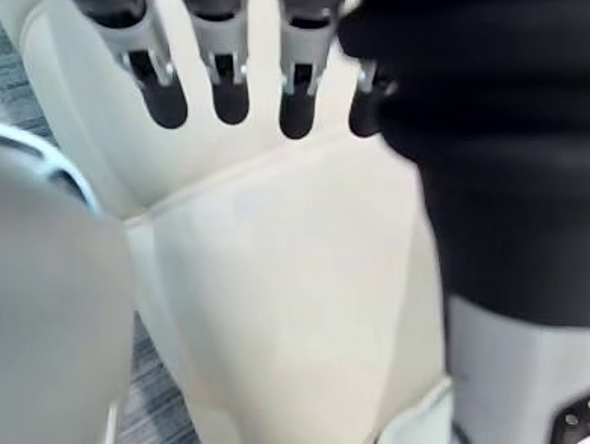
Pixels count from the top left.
Question: Depth comparison between the point at (x=427, y=200) and the point at (x=155, y=64): which is farther? Answer in a sentence.
Answer: Between the point at (x=427, y=200) and the point at (x=155, y=64), the greater distance from the camera belongs to the point at (x=155, y=64).

Question: What is the distance between the camera and the point at (x=566, y=294) (cm)? Answer in a sentence.
Answer: The estimated depth of the point at (x=566, y=294) from the camera is 4.9cm.

Question: How much distance separates the camera from the point at (x=459, y=441) (cm)? Answer in a sentence.
Answer: The point at (x=459, y=441) appears at a camera distance of 6.7cm.

Question: Looking at this photo, what's the depth of the point at (x=422, y=56) (cm)? Answer in a sentence.
Answer: The distance between the lens and the point at (x=422, y=56) is 4.6cm.

Question: depth of the point at (x=14, y=290)
Measure in cm. Answer in a sentence.
Answer: The camera depth at the point at (x=14, y=290) is 16.4cm.

